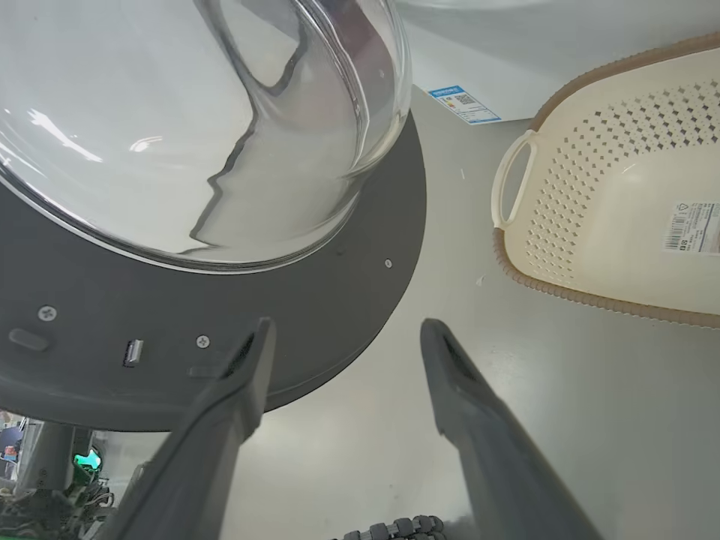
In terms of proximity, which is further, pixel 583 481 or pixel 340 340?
pixel 583 481

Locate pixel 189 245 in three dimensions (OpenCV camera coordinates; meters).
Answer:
(-0.097, -0.014, 0.203)

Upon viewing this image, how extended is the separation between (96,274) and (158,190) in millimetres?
54

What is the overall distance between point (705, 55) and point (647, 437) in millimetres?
365

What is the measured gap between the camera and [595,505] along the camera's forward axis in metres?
0.42

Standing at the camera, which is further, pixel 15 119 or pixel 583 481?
pixel 583 481

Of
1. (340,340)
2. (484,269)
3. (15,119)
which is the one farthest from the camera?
(484,269)

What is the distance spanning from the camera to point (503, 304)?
1.892ft

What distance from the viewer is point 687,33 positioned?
0.31 m

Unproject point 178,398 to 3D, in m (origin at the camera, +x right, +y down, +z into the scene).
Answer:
(-0.094, 0.067, 0.185)

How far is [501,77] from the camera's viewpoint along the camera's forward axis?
0.46 m

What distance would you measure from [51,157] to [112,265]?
0.06 metres

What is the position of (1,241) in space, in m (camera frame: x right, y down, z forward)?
(-0.171, -0.013, 0.158)

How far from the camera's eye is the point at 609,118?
40.0cm

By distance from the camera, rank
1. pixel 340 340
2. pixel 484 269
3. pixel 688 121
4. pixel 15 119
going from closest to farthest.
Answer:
pixel 15 119
pixel 340 340
pixel 688 121
pixel 484 269

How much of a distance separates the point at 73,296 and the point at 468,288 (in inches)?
22.33

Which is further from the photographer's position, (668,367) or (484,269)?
(484,269)

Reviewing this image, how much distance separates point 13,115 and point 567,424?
583mm

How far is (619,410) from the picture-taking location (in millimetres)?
426

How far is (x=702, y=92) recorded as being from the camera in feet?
1.10

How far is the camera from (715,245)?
1.245 ft

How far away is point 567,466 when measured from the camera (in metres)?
0.46

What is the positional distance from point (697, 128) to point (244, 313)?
0.47 meters
